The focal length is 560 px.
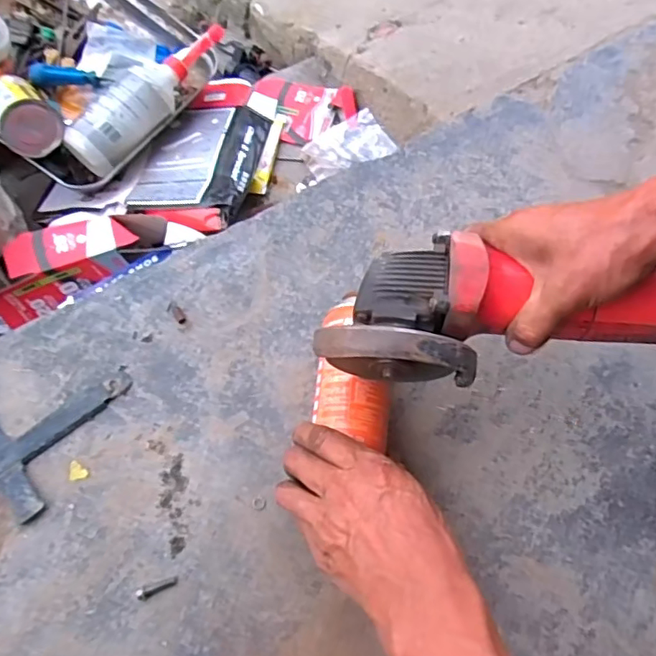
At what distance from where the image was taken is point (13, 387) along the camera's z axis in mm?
492

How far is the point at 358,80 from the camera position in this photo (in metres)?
0.766

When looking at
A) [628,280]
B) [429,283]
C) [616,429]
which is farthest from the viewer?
[616,429]

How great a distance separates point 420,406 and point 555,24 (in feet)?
1.884

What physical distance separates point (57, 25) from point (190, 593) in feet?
2.398

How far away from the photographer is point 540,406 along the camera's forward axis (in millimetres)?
483

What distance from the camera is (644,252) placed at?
335 millimetres

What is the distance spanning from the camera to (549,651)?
40.3cm

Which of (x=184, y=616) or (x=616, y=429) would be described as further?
(x=616, y=429)

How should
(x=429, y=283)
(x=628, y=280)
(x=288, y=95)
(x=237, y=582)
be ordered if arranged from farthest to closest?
1. (x=288, y=95)
2. (x=237, y=582)
3. (x=429, y=283)
4. (x=628, y=280)

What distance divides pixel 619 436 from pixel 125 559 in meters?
0.410

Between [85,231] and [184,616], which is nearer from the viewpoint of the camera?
[184,616]

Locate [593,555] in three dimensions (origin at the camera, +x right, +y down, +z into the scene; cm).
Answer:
(20.3, 17.4, 43.1)

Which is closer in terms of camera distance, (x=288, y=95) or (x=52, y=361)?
(x=52, y=361)

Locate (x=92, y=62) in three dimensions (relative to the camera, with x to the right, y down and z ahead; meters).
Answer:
(-0.305, -0.345, 0.732)

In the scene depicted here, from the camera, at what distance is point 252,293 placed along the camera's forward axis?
0.535 metres

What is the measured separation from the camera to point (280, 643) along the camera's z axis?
40.9 centimetres

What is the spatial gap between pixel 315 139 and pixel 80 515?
1.780 ft

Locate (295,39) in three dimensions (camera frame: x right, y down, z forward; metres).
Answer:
(-0.052, -0.456, 0.889)

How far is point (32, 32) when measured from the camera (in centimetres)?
73.5

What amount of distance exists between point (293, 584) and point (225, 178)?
45.9cm

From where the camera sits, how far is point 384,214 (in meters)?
0.573

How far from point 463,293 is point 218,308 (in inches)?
9.68
